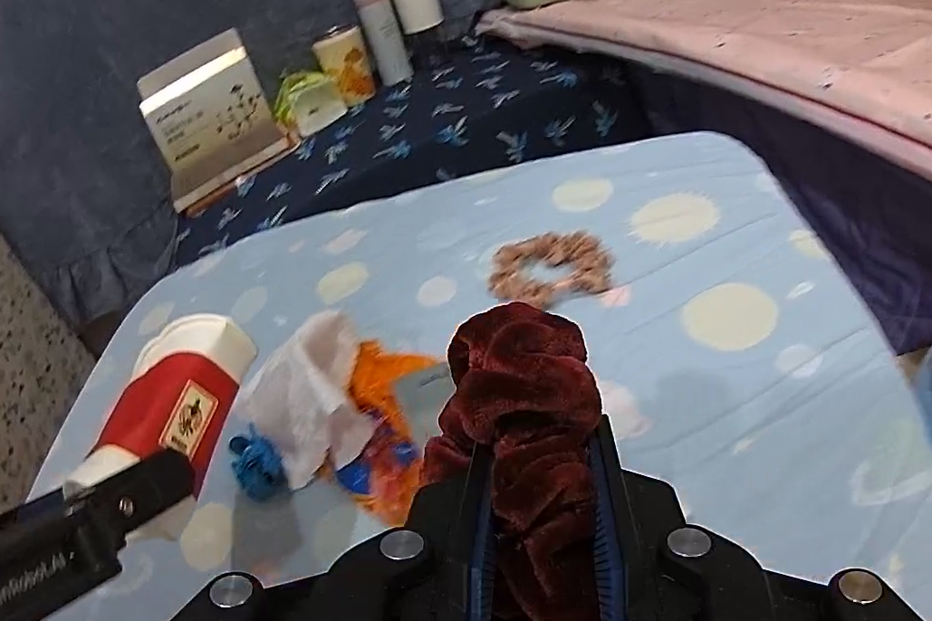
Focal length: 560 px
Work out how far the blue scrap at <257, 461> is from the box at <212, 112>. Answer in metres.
roughly 0.781 m
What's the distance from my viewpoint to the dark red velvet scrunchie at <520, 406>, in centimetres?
roughly 11.1 cm
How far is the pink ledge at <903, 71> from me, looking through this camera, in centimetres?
roughly 43.0 cm
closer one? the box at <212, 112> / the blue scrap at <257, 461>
the blue scrap
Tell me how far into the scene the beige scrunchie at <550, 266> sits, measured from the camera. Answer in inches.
roughly 14.7 in
